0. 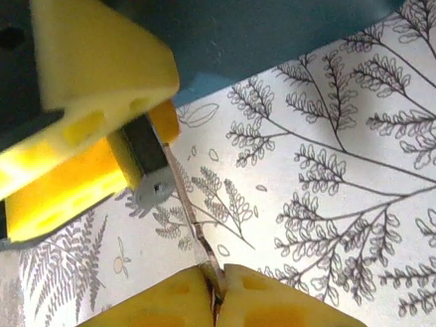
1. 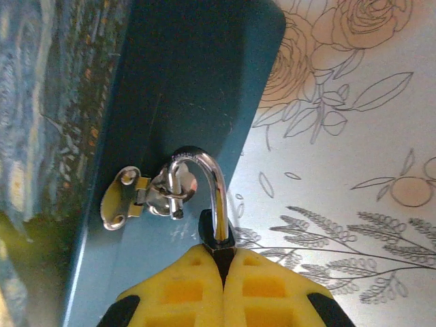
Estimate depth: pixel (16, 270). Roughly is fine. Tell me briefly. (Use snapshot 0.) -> The z-distance from the camera to pixel (16, 270) is 31 cm.
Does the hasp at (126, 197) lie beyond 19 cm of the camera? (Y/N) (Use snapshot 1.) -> N
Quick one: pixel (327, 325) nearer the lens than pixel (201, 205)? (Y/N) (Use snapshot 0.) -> Y
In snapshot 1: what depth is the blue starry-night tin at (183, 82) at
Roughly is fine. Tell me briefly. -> The distance between the lens and the blue starry-night tin at (183, 82) is 8 cm.
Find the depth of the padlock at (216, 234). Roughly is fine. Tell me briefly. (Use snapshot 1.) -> The padlock at (216, 234) is at a depth of 9 cm.
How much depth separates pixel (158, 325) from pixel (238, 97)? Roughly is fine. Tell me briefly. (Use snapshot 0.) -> Along the optical axis, pixel (238, 97) is offset behind pixel (158, 325) by 8 cm.
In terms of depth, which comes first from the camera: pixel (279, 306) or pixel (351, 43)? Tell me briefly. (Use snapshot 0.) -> Comparing pixel (279, 306) and pixel (351, 43), the smaller distance from the camera belongs to pixel (279, 306).
